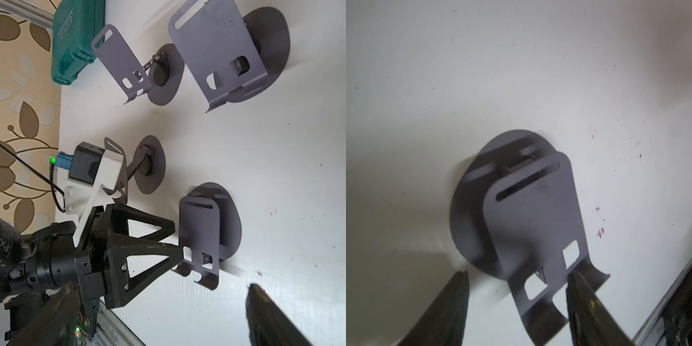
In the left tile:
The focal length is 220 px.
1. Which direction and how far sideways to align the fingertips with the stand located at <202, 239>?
4.4 cm right or so.
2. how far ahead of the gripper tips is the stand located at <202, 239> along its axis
Around 12.6 cm forward.
